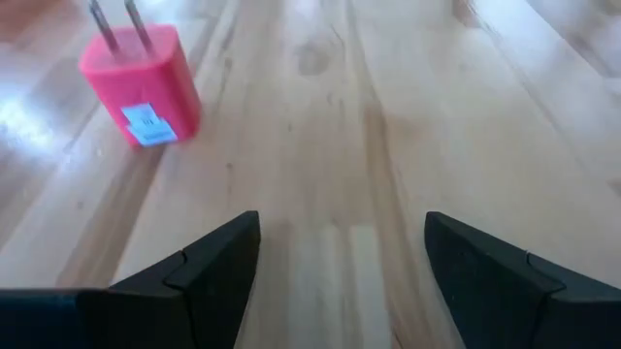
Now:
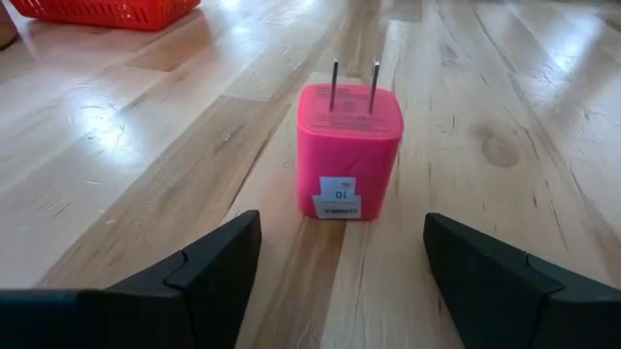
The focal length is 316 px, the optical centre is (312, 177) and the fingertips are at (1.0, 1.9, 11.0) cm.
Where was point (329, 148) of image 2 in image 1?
[112, 83]
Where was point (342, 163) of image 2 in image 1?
[130, 93]
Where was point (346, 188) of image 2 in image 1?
[148, 114]
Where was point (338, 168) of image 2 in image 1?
[130, 98]
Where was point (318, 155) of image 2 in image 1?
[108, 90]
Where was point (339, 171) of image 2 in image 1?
[132, 100]
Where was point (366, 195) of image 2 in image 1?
[168, 117]
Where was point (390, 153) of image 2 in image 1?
[171, 76]
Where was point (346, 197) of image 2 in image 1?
[153, 122]
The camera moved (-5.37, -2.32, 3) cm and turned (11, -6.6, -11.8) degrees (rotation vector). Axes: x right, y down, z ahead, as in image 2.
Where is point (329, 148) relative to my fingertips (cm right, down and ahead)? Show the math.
Same point in image 1: (112, 83)
Lens distortion: small
Without the rotation = (112, 83) rotated by (-11, 6.6, 11.8) degrees = (182, 118)
Parallax in x = 182 - 329 = -147 px
Pixels from centre = 182 - 312 = -130 px
Depth = (focal length * move right - pixels from centre * move ahead) / parallax = (316 * (-5.37) - (-130) * 3) / (-147) = (-1696.92 - (-390)) / (-147) = -1306.92 / (-147) = 8.9 cm
Right of the camera = (x - centre x) * depth / focal length = (329 - 312) * 8.9 / 316 = 0.5 cm
Down from the camera = (y - centre y) * depth / focal length = (148 - 177) * 8.9 / 316 = -0.8 cm
From the fingertips = (right, down, depth) - fingertips = (0.5, -0.8, 8.9) - (1.0, 1.9, 11.0) = (-0.5, -2.7, -2.1) cm
Would closing now pinch that exact spot? no
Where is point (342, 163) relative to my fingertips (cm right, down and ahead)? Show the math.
Same point in image 1: (130, 93)
Lens distortion: small
Without the rotation = (130, 93) rotated by (-11, 6.6, 11.8) degrees = (194, 130)
Parallax in x = 194 - 342 = -148 px
Pixels from centre = 194 - 312 = -118 px
Depth = (focal length * move right - pixels from centre * move ahead) / parallax = (316 * (-5.37) - (-118) * 3) / (-148) = (-1696.92 - (-354)) / (-148) = -1342.92 / (-148) = 9.1 cm
Right of the camera = (x - centre x) * depth / focal length = (342 - 312) * 9.1 / 316 = 0.9 cm
Down from the camera = (y - centre y) * depth / focal length = (163 - 177) * 9.1 / 316 = -0.4 cm
From the fingertips = (right, down, depth) - fingertips = (0.9, -0.4, 9.1) - (1.0, 1.9, 11.0) = (-0.1, -2.3, -1.9) cm
Would closing now pinch that exact spot? no
